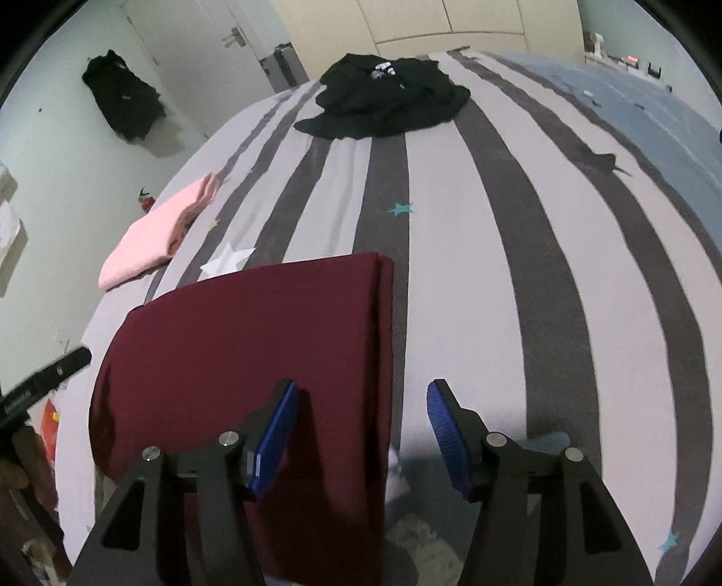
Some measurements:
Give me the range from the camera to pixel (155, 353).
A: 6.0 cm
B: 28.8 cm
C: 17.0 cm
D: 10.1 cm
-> C: 17.0 cm
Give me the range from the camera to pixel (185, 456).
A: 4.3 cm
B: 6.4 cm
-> B: 6.4 cm
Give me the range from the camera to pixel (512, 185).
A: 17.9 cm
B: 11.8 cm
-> A: 17.9 cm
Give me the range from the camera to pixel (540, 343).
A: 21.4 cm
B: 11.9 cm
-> B: 11.9 cm
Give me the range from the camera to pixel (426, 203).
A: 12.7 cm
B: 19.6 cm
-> B: 19.6 cm
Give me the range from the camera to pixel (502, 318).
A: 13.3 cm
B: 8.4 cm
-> A: 13.3 cm
